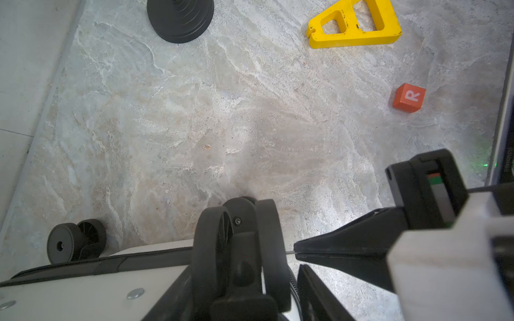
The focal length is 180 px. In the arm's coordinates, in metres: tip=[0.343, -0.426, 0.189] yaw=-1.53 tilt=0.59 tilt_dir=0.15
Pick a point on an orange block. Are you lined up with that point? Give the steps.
Orange block: pixel (409, 97)
Spot straight below the gripper: (251, 267)
Error right in the picture ~ 0.215 m
Error up in the picture ~ 0.156 m
Picture right, in the arm's axes = (cos(yaw), sin(yaw)) = (cos(-1.53), sin(-1.53)) = (0.041, -0.999)
Picture up, in the arm's axes = (-sin(yaw), cos(yaw)) = (0.999, 0.041)
Move = error right * picture right + error up * picture up = 0.215 * (0.041, -0.999) + 0.156 * (0.999, 0.041) = (0.165, -0.208) m
New position = tip + move = (0.343, -0.426) + (0.165, -0.208) = (0.508, -0.634) m
Distance to move = sqrt(0.165**2 + (-0.208)**2) = 0.265 m
Lined up (within 0.02 m)? 0.265 >= 0.02, so no
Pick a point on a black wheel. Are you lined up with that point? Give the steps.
Black wheel: pixel (67, 242)
Spot straight below the gripper: (251, 267)
Error right in the picture ~ -0.267 m
Error up in the picture ~ -0.029 m, after correcting for the viewing angle (in raw pixels, the point is above the landing spot)
Picture right, in the arm's axes = (cos(yaw), sin(yaw)) = (cos(-1.53), sin(-1.53)) = (0.041, -0.999)
Picture up, in the arm's axes = (-sin(yaw), cos(yaw)) = (0.999, 0.041)
Move = error right * picture right + error up * picture up = -0.267 * (0.041, -0.999) + (-0.029) * (0.999, 0.041) = (-0.040, 0.266) m
New position = tip + move = (0.343, -0.426) + (-0.040, 0.266) = (0.303, -0.160) m
Distance to move = sqrt((-0.040)**2 + 0.266**2) = 0.269 m
Lined up (within 0.02 m)? 0.269 >= 0.02, so no
